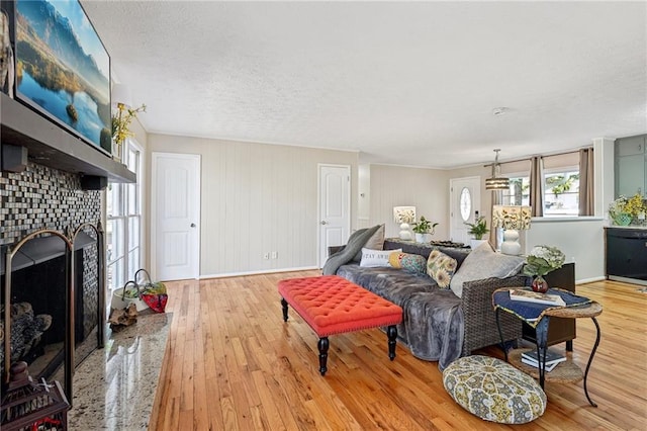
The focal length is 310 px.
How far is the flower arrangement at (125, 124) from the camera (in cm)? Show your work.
Endpoints: (131, 106), (117, 144)
Physical span ≈ 30.8 cm
Apparent span = √((131 − 117)² + (144 − 106)²) = 40 px
Distance from the camera = focal length × physical span / apparent span = 310 × 30.8 / 40 = 238.7 cm
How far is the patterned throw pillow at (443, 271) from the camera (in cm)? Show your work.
Endpoints: (452, 257), (438, 286)
Physical span ≈ 30.1 cm
Apparent span = √((452 − 438)² + (286 − 257)²) = 32 px
Distance from the camera = focal length × physical span / apparent span = 310 × 30.1 / 32 = 291.6 cm
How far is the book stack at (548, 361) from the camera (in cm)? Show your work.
Endpoints: (521, 361), (566, 359)
Physical span ≈ 31.1 cm
Apparent span = √((566 − 521)² + (361 − 359)²) = 45 px
Distance from the camera = focal length × physical span / apparent span = 310 × 31.1 / 45 = 214.2 cm
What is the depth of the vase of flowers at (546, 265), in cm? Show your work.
Endpoints: (558, 248), (531, 288)
Physical span ≈ 32.1 cm
Apparent span = √((558 − 531)² + (288 − 248)²) = 48 px
Distance from the camera = focal length × physical span / apparent span = 310 × 32.1 / 48 = 207.3 cm
